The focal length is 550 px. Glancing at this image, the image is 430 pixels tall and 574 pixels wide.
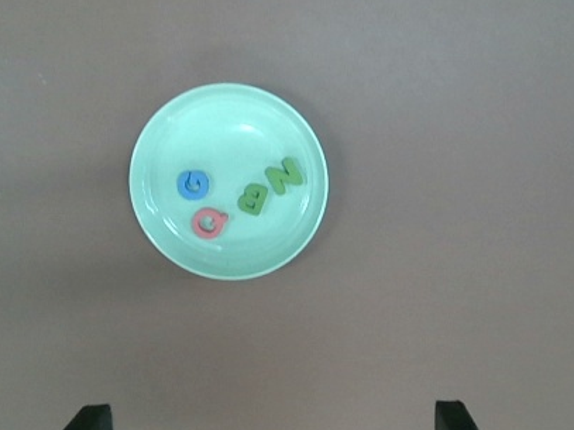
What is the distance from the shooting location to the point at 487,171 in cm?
56.9

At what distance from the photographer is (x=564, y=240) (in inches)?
22.96

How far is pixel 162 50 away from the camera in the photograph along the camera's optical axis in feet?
1.803

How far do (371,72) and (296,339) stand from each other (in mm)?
299

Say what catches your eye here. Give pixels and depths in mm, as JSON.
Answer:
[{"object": "mint plate", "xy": [160, 143], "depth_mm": 558}]

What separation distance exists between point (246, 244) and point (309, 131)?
5.45 inches

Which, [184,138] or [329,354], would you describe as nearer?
[184,138]

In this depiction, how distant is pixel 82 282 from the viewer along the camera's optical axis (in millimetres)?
600

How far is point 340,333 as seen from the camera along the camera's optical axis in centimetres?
60.8

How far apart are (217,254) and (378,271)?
174 mm

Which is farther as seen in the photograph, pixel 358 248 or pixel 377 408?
pixel 377 408

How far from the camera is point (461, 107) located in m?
0.556

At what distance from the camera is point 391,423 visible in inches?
24.81

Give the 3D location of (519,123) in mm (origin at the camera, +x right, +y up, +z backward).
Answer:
(243, 96, -558)

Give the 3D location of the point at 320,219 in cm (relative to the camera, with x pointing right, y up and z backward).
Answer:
(3.7, -0.5, -58.2)

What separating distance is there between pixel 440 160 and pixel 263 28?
22.6 centimetres

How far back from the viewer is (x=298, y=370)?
0.618m
